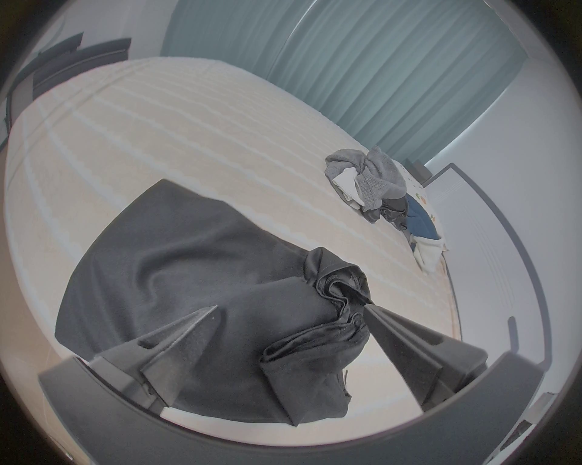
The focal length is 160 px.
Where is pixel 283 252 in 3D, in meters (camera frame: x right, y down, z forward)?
(-0.007, 0.024, 0.188)

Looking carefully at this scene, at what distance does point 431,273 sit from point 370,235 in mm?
346

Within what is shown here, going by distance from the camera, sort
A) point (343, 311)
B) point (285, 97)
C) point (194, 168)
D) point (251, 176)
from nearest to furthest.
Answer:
point (343, 311) < point (194, 168) < point (251, 176) < point (285, 97)

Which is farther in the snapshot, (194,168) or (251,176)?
(251,176)

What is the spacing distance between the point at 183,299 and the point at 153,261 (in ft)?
0.14

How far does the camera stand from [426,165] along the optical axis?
45.54 inches

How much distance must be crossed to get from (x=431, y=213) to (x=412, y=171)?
0.83 metres

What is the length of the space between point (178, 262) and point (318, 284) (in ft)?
0.45

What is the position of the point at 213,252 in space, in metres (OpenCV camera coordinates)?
(-0.072, 0.019, 0.140)

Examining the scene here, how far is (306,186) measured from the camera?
1.010 feet

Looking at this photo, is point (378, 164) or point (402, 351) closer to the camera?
point (402, 351)

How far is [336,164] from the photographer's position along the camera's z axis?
1.290ft

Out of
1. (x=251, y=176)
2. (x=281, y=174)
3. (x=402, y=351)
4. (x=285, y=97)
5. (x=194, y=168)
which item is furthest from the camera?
(x=285, y=97)

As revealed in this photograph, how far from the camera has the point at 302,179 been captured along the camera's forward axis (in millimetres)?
315

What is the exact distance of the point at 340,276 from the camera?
165 mm

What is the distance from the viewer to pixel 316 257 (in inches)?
7.51

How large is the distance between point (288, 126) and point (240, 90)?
0.28 m

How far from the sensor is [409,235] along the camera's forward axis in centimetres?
48.3

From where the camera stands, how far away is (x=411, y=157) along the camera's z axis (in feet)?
4.10

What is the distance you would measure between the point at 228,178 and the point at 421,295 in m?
0.56

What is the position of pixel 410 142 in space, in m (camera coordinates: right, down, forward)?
(1.153, -0.862, 1.134)

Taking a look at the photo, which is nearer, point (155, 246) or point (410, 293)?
point (155, 246)

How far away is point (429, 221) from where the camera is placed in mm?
424
